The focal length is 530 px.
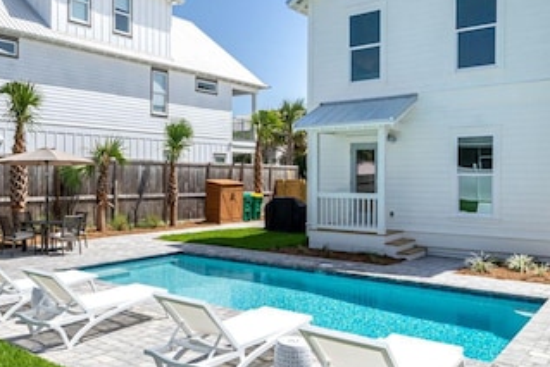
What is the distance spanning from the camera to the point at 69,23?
67.0ft

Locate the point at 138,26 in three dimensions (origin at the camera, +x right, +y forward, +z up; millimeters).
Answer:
(-6137, 23363, 7026)

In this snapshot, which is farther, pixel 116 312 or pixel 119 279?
pixel 119 279

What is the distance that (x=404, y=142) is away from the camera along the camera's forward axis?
49.0 ft

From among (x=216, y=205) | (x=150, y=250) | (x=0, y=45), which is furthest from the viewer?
(x=216, y=205)

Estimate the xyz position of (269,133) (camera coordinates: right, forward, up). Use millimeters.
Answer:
(-399, 25778, 2350)

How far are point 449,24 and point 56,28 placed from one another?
13.9m

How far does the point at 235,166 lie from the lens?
24.3 metres

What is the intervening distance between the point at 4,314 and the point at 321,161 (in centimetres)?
1057

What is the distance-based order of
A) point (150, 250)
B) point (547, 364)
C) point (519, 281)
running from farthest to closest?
point (150, 250), point (519, 281), point (547, 364)

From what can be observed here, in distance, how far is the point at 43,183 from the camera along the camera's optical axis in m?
16.1

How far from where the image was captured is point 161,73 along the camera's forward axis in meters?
24.4

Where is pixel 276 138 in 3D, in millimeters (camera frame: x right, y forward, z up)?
(-101, 33135, 2699)

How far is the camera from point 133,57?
2243 centimetres

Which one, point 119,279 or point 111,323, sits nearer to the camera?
point 111,323

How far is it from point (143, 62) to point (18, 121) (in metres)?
9.68

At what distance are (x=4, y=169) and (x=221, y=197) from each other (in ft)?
29.9

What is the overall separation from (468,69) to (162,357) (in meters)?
11.6

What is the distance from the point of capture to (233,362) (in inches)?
230

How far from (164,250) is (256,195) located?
9.50m

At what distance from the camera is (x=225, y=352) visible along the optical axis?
571 cm

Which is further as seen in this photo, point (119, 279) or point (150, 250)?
point (150, 250)

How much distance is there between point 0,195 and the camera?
48.7ft
